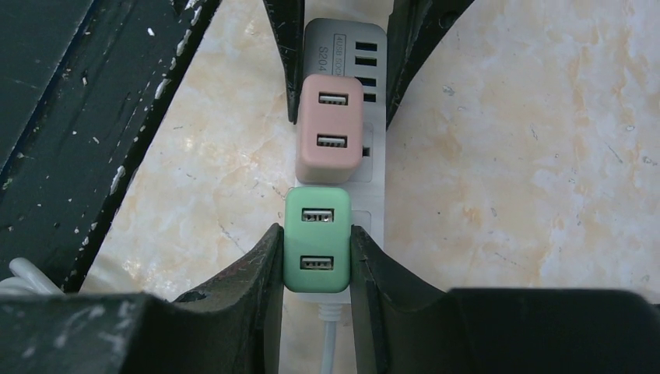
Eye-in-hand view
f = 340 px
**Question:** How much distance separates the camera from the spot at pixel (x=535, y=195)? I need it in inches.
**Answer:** I'd estimate 9 inches.

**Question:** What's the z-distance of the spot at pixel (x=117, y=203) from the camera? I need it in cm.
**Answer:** Depth: 21 centimeters.

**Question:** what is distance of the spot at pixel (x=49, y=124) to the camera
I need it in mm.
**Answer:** About 206 millimeters from the camera.

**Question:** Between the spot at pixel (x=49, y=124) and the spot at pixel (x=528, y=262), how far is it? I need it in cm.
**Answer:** It comes to 31 centimeters.

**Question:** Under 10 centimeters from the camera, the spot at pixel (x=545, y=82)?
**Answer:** No.

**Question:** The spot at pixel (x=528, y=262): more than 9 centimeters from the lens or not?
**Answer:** Yes.

